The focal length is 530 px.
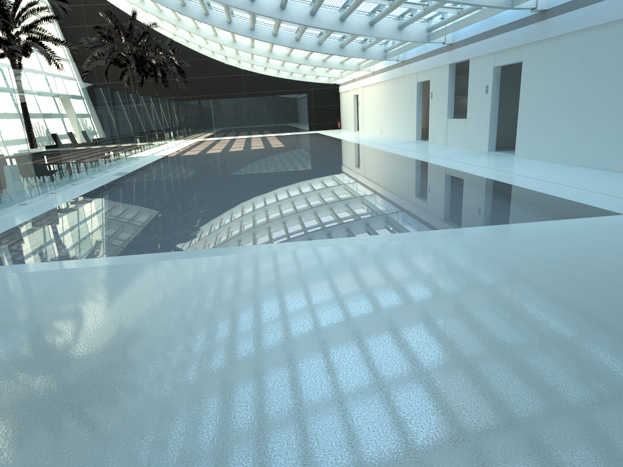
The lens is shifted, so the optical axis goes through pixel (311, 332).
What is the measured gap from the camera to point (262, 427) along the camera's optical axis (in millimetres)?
2588

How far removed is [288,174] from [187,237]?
7.09 metres

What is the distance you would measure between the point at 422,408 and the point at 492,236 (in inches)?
152

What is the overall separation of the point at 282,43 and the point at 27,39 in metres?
10.2

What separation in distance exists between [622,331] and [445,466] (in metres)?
1.92

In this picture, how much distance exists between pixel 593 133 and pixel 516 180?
220 cm

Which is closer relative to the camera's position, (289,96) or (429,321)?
(429,321)

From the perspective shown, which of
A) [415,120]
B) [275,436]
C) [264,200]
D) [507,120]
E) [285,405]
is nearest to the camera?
[275,436]

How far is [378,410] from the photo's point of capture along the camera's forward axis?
2.67 m

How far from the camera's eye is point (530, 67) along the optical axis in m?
12.9

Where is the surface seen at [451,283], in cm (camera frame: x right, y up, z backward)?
(118, 42, -449)

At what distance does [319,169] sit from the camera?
559 inches

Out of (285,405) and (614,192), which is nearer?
(285,405)

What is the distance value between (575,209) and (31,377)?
6.97 meters

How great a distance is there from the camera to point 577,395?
8.83 feet

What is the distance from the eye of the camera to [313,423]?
2597mm

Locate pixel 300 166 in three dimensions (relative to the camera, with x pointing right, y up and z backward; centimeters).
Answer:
(-31, 484, -1548)

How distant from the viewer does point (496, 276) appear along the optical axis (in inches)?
181

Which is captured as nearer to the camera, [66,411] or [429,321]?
[66,411]

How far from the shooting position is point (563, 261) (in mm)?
4888

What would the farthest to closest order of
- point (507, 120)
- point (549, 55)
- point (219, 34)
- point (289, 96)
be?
1. point (289, 96)
2. point (219, 34)
3. point (507, 120)
4. point (549, 55)

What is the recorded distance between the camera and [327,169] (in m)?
14.1

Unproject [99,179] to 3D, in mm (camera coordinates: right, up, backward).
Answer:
(-6106, 4411, -15275)
